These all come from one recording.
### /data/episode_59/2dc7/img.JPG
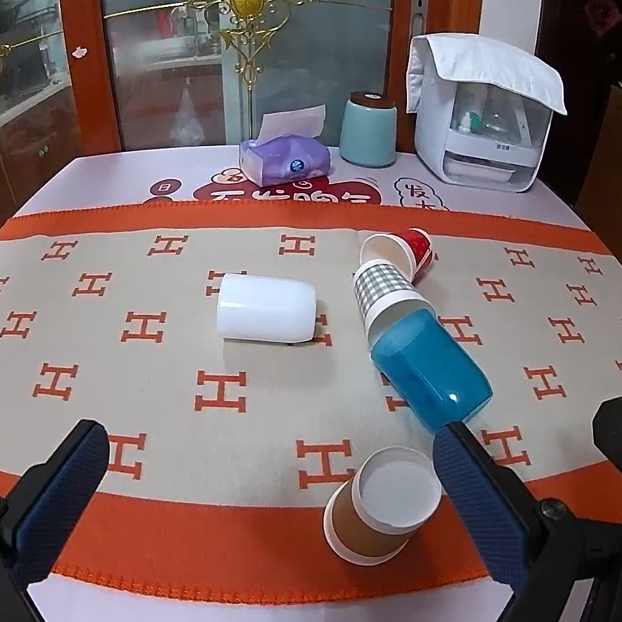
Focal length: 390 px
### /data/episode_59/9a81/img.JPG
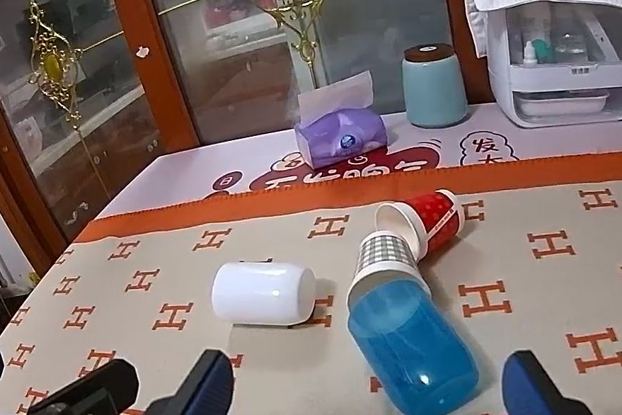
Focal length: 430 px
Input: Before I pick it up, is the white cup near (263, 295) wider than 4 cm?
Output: Yes.
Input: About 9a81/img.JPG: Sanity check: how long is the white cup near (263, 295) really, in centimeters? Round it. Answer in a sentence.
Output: Along its longest axis, the white cup near (263, 295) measures 10 cm.
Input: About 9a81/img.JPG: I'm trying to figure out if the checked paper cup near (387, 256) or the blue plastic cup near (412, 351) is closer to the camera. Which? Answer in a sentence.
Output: Looking at the checked paper cup near (387, 256) and the blue plastic cup near (412, 351), the camera sits closer to the blue plastic cup.
